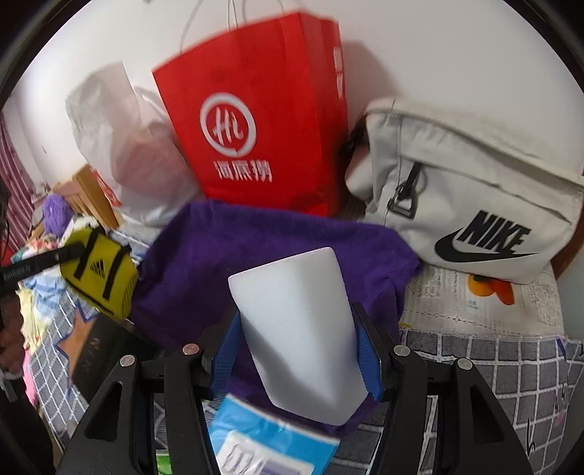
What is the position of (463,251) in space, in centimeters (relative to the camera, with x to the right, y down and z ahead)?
(18.3, 0.3, 19.7)

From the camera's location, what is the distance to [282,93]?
0.596 feet

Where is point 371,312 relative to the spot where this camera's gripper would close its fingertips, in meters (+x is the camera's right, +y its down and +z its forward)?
(0.068, 0.023, 0.067)

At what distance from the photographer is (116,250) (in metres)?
0.178

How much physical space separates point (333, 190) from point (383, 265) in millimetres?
114

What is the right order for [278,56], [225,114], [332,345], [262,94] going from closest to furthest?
[332,345], [278,56], [262,94], [225,114]

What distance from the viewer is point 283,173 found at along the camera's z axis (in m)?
0.257

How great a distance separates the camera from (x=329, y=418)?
86mm

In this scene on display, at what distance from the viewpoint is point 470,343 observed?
0.558 feet

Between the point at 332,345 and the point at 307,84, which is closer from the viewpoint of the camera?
the point at 332,345

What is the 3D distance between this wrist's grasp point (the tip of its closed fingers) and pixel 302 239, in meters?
0.165

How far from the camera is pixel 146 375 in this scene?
2.38 inches

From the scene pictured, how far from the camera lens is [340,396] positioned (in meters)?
0.086

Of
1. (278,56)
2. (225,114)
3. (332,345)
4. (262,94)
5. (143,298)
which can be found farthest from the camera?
(143,298)

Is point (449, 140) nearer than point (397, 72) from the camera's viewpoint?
Yes

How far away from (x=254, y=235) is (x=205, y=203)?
10.4cm

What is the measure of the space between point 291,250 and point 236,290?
0.605 ft

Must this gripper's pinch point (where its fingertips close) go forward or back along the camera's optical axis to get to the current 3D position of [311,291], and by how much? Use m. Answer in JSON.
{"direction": "back", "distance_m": 0.039}

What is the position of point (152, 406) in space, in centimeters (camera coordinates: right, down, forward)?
(-5.4, 5.9, 5.6)

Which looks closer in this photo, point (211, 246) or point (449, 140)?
point (449, 140)

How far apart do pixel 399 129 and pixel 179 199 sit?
1.164 ft

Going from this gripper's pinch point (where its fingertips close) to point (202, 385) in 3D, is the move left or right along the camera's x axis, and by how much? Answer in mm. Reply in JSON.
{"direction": "left", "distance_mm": 33}

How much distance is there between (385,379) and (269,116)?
23.9 centimetres

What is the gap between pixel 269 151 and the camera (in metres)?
0.241

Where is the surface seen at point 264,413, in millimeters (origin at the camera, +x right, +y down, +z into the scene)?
(-22, 112, 123)

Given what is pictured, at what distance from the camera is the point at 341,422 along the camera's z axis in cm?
8.5
